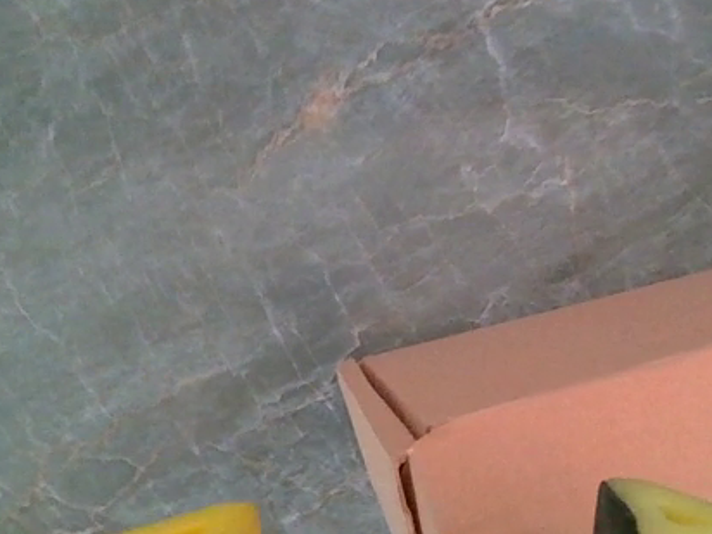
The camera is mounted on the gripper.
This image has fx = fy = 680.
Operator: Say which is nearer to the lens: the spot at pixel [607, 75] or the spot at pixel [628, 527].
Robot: The spot at pixel [628, 527] is nearer the lens.
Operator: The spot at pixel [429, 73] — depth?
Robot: Roughly 22.4 centimetres.
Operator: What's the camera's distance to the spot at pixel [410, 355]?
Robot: The depth is 20.1 centimetres.
